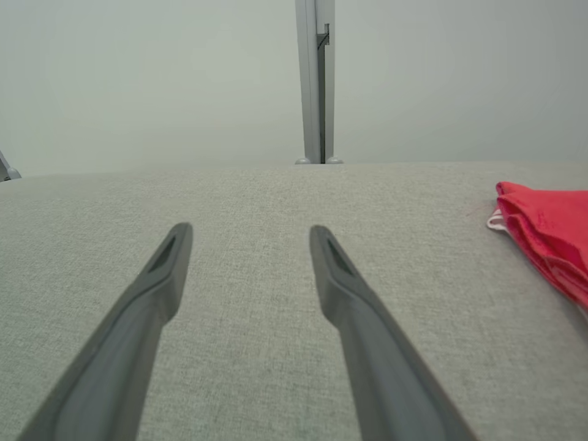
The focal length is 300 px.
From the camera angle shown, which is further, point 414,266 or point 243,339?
point 414,266

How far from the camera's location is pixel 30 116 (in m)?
0.742

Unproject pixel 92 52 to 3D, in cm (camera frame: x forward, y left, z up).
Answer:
(62.1, 46.5, 39.1)

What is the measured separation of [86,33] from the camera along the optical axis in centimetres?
60.0

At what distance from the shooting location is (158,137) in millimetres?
722

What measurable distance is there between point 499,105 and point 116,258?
0.671 m

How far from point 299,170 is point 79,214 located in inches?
10.74

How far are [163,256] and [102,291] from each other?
0.576 feet

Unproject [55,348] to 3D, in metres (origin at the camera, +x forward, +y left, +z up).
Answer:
(0.178, 0.158, -0.086)

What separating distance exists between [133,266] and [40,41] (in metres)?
0.768

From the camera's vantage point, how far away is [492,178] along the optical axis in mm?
333

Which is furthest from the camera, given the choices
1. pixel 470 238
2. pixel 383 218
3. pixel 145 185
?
pixel 145 185

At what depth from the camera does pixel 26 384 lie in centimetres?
16.0

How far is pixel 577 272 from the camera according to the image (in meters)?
0.186

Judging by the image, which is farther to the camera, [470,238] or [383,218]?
[383,218]

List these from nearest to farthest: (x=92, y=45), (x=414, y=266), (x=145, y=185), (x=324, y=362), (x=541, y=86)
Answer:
(x=324, y=362)
(x=414, y=266)
(x=145, y=185)
(x=541, y=86)
(x=92, y=45)

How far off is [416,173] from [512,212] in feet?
0.424

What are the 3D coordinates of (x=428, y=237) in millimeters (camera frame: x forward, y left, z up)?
(249, -104, -13)

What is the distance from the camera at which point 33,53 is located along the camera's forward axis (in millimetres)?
638

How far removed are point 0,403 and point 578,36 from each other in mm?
825

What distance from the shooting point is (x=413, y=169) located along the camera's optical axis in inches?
14.61

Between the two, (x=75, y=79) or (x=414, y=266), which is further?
(x=75, y=79)

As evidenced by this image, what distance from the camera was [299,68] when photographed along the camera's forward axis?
59.3 cm
